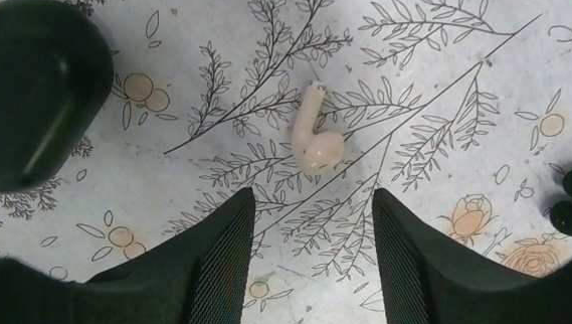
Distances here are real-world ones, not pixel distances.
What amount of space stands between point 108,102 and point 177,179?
0.04 metres

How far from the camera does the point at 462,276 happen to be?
2.83 inches

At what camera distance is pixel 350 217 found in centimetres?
17.0

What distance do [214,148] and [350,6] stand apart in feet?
0.23

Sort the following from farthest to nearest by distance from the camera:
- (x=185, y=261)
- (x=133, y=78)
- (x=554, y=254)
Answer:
1. (x=554, y=254)
2. (x=133, y=78)
3. (x=185, y=261)

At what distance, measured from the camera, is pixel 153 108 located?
15.3 centimetres

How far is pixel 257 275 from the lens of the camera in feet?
0.59

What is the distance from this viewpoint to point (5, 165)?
0.454 feet

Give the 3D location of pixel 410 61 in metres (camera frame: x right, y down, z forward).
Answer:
(0.043, -0.034, 0.144)

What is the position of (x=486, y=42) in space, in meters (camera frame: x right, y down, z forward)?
(0.069, -0.041, 0.141)

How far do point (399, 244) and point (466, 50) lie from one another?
0.08 m

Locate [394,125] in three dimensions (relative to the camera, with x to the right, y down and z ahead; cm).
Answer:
(4.0, -1.3, 15.4)

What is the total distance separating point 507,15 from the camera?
0.450 feet

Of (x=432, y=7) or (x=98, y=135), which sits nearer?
(x=432, y=7)

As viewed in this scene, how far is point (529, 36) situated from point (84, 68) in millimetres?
144

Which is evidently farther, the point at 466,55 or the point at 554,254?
the point at 554,254

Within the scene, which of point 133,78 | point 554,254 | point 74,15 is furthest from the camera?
point 554,254

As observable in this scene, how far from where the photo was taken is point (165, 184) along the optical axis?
165 millimetres

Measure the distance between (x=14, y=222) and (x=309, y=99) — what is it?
122 millimetres

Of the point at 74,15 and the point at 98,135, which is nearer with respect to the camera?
the point at 74,15

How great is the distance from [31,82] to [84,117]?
1.7 cm

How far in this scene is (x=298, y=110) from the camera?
0.501 feet

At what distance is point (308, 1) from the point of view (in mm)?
138
